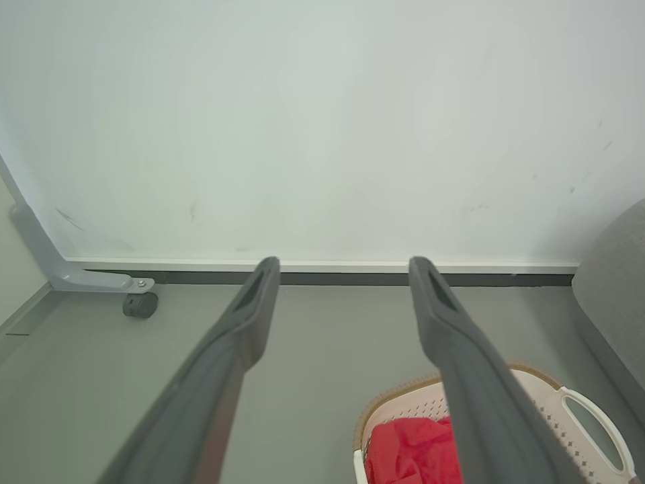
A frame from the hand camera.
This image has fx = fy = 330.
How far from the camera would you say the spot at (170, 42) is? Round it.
about 0.50 m

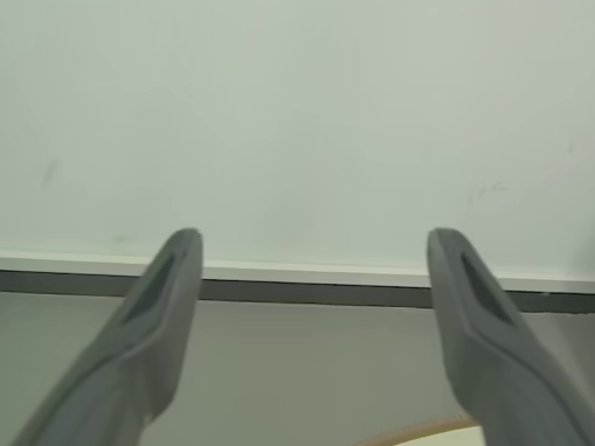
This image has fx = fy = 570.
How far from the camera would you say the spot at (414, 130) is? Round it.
about 0.71 m

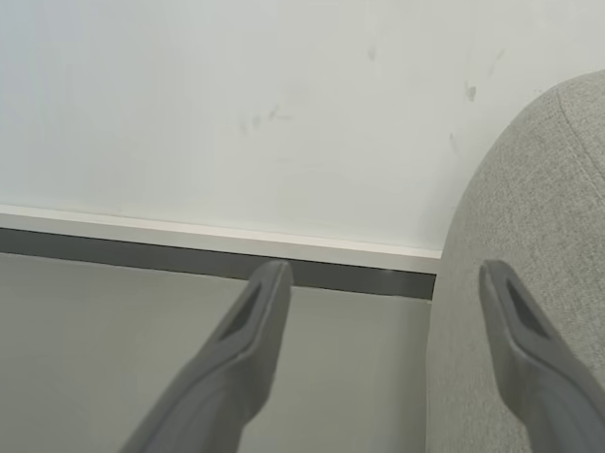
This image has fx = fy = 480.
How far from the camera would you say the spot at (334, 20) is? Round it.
about 0.39 m

